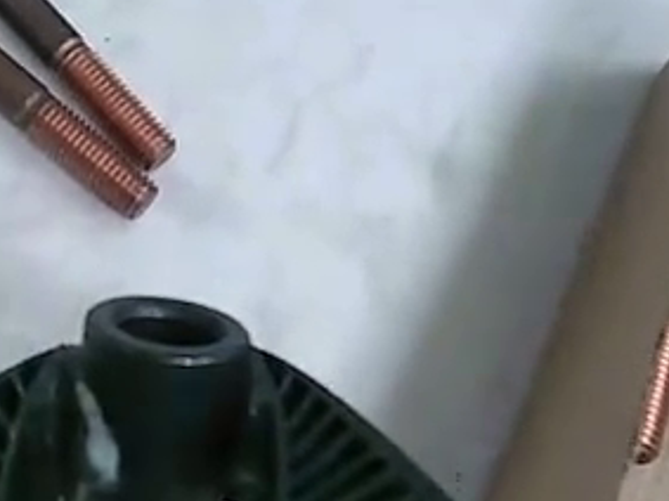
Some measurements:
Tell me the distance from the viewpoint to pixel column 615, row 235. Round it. About 9 inches
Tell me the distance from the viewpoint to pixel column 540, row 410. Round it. About 8 inches
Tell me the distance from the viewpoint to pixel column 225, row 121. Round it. About 9 inches
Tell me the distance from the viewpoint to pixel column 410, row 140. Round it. About 10 inches
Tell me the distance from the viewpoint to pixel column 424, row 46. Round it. About 10 inches
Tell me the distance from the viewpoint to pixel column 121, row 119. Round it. About 8 inches
